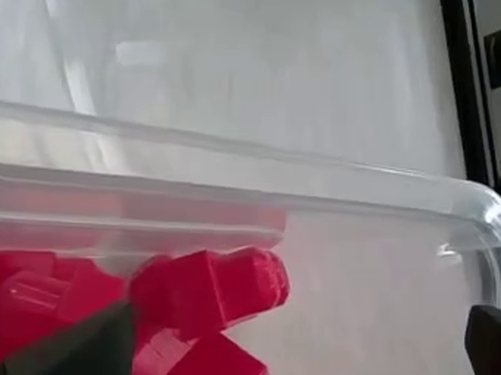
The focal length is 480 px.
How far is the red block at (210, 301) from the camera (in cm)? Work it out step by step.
Real span ≈ 3.4 cm
Edge pixels: (204, 251), (214, 332)
Span in pixels = √((214 − 204)² + (332 − 251)²) = 82 px
Depth = focal length × real span ÷ span in pixels = 480 × 3.4 ÷ 82 = 19.9 cm
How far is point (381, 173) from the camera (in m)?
0.119
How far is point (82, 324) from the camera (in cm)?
9.1
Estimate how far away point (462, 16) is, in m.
0.343
